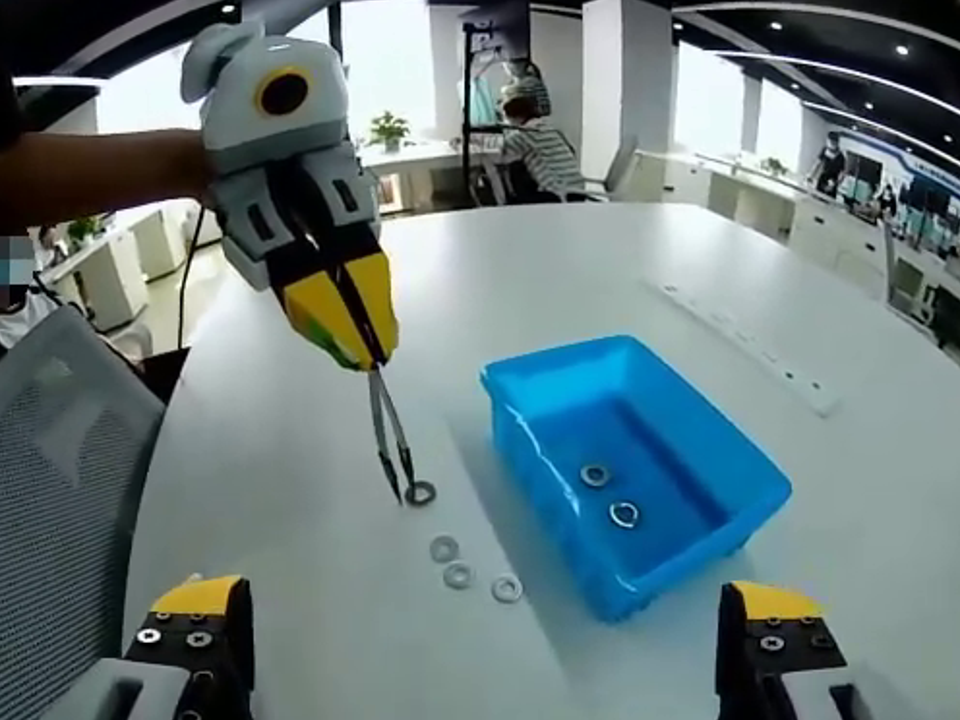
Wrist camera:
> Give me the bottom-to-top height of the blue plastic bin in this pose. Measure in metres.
0.053
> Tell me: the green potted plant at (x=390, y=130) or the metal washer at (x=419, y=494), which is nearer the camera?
metal washer
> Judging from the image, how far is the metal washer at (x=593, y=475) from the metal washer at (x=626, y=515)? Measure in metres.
0.036
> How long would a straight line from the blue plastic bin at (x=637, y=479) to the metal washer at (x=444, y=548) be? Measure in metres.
0.129
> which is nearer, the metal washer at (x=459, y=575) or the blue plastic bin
metal washer
